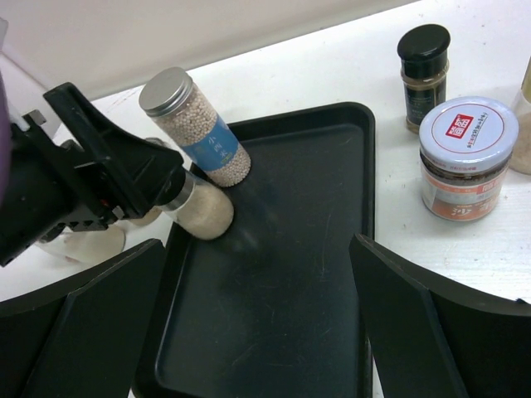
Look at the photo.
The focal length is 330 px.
Question: The white-lidded jar @ 469,133, length end to end? Reply in plain English.
Answer: I make the white-lidded jar @ 469,133 about 10.3 centimeters.

Question: checking depth order, the white-lidded jar @ 469,133 or the tray nearer the camera? Reply in plain English.
Answer: The white-lidded jar is closer to the camera.

